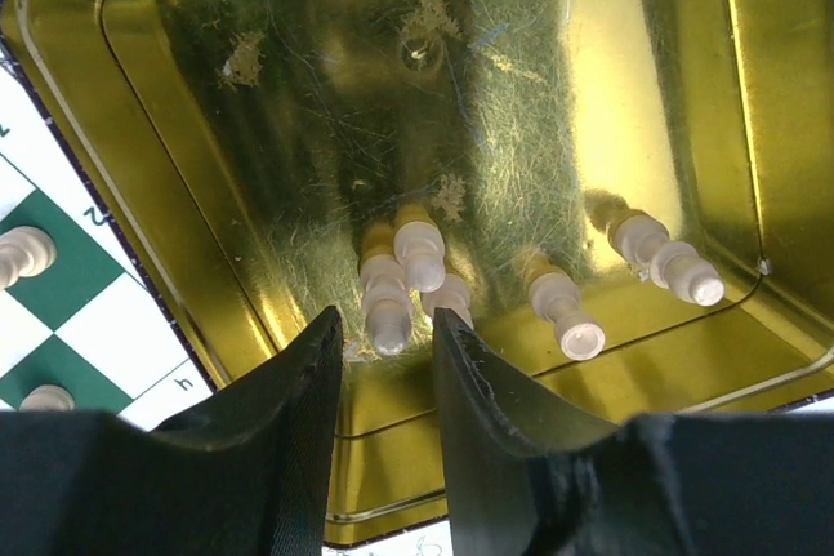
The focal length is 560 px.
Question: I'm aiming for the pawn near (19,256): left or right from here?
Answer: Looks like left.

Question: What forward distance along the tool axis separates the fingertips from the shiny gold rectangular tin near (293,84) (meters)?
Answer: Roughly 0.060 m.

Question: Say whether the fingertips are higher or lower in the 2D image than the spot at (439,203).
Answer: The fingertips are lower in the 2D image.

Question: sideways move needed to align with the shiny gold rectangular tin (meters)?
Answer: 0.028 m to the left to line up with the shiny gold rectangular tin.

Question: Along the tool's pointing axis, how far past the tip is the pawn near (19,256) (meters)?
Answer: 0.026 m forward.

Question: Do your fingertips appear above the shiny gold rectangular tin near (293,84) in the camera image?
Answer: No.

